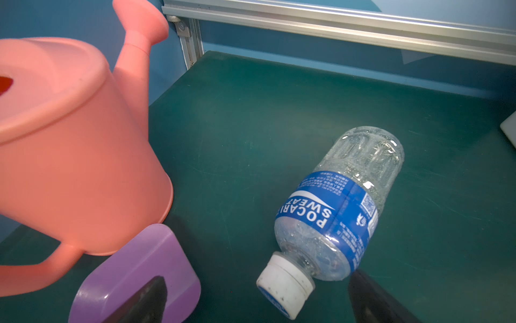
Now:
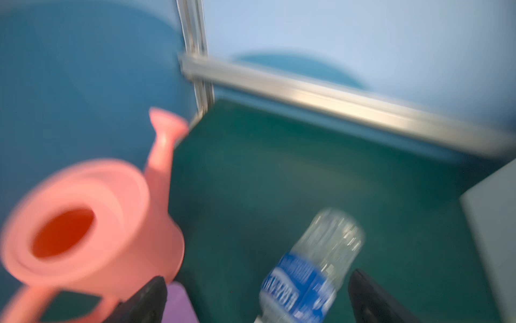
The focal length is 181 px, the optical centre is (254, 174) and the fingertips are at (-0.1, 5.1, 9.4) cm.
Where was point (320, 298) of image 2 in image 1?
[363, 214]
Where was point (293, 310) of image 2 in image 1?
[328, 228]
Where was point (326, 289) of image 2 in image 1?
[368, 205]
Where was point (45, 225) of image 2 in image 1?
out of view
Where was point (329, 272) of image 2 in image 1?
[368, 187]
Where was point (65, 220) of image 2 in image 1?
out of view
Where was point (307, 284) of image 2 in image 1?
[343, 196]
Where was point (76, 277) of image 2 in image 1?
out of view
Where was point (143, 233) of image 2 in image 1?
[94, 113]
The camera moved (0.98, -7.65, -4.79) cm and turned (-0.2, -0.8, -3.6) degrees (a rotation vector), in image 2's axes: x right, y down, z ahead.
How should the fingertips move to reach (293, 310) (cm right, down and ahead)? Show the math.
Match in image 1: (328, 228)
Lens distortion: small, but non-square pixels can throw off triangulation
Depth ≈ 15.7 cm
Right of the camera ≈ 3.4 cm
Down from the camera ≈ 11.0 cm
From the fingertips = (right, down, depth) - fingertips = (3.4, 11.0, 15.7) - (-0.1, 5.1, 9.4) = (3.5, 5.9, 6.3) cm
Is that point where the fingertips would close? no
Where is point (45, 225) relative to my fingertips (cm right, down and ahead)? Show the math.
Match in image 1: out of view, so can't triangulate
Depth ≈ 12.6 cm
Right of the camera ≈ -14.7 cm
Down from the camera ≈ 3.3 cm
From the fingertips = (right, down, depth) - fingertips = (-14.7, 3.3, 12.6) - (-0.1, 5.1, 9.4) = (-14.6, -1.8, 3.2) cm
Is that point where the fingertips would close? no
